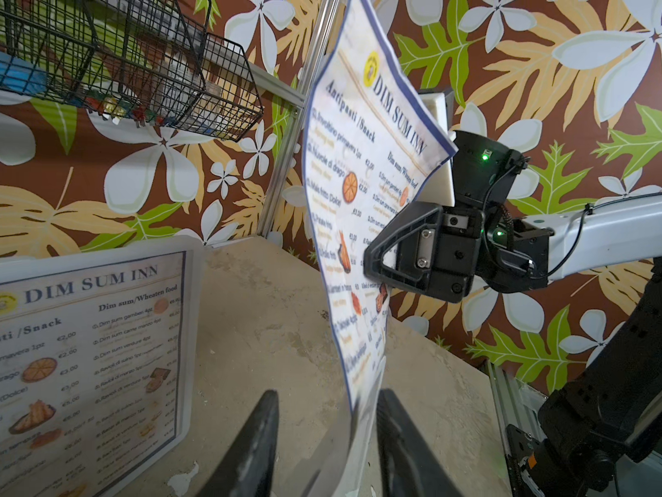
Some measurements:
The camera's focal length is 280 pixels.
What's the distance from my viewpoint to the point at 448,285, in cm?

21.3 cm

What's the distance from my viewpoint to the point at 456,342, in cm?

75.3 cm

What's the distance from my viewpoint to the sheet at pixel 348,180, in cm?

13.7 cm

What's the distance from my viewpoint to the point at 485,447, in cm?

47.6 cm

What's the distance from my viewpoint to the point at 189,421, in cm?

33.0 cm

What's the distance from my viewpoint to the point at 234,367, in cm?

41.7 cm

